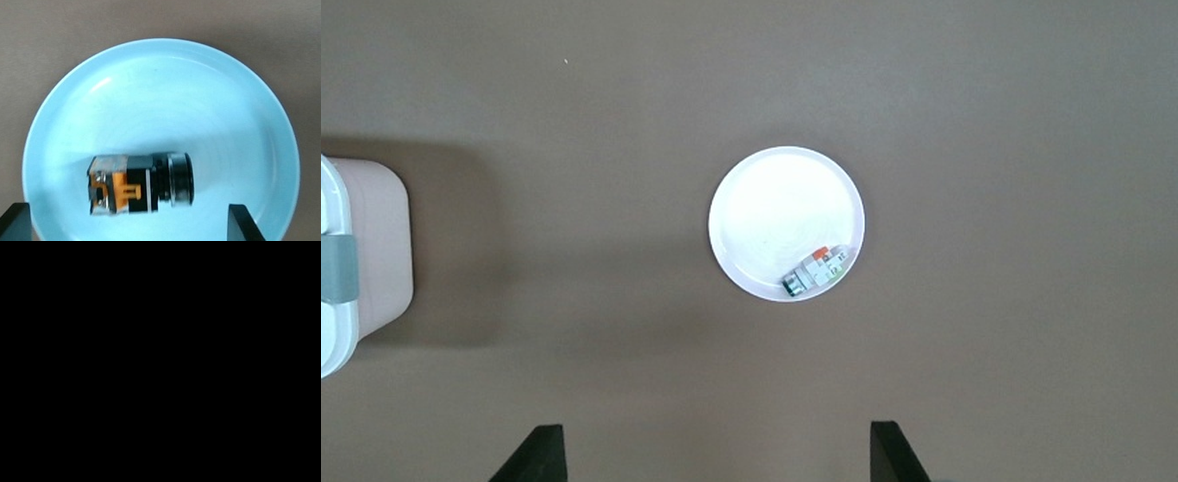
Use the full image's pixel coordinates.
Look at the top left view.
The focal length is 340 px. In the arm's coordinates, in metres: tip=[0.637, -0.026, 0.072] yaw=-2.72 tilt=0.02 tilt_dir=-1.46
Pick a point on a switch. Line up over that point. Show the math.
Switch: at (139, 183)
Spot straight below the gripper: (133, 192)
Offset right in the image ≈ 0.003 m
Offset up in the image ≈ 0.005 m
Image right, in the arm's axes = (cos(yaw), sin(yaw)) = (cos(-2.72), sin(-2.72)) = (-0.912, -0.409)
Image up, in the arm's axes = (-sin(yaw), cos(yaw)) = (0.409, -0.912)
Move = offset right × image right + offset up × image up = 0.003 × (-0.912, -0.409) + 0.005 × (0.409, -0.912) = (-0.001, -0.006) m
New position = tip + move = (0.637, -0.026) + (-0.001, -0.006) = (0.636, -0.032) m
Length of the move = √((-0.001)² + (-0.006)²) = 0.006 m
Lined up already (within 0.02 m)? 0.006 < 0.02, so yes
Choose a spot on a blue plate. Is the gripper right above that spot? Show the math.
Blue plate: at (233, 102)
Spot straight below the gripper: (133, 192)
Offset right in the image ≈ 0.068 m
Offset up in the image ≈ 0.052 m
Image right, in the arm's axes = (cos(yaw), sin(yaw)) = (cos(-2.72), sin(-2.72)) = (-0.912, -0.409)
Image up, in the arm's axes = (-sin(yaw), cos(yaw)) = (0.409, -0.912)
Move = offset right × image right + offset up × image up = 0.068 × (-0.912, -0.409) + 0.052 × (0.409, -0.912) = (-0.041, -0.075) m
New position = tip + move = (0.637, -0.026) + (-0.041, -0.075) = (0.596, -0.101) m
Length of the move = √((-0.041)² + (-0.075)²) = 0.085 m
Lined up (within 0.02 m)? 0.085 ≥ 0.02, so no
